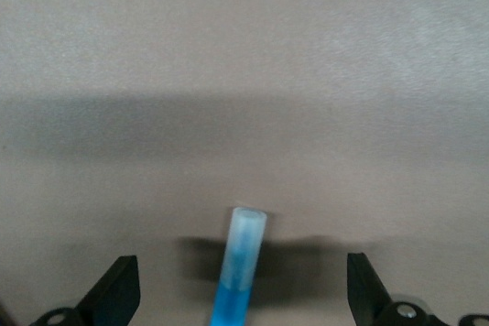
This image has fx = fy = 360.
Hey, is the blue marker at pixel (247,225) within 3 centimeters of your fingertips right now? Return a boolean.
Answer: True
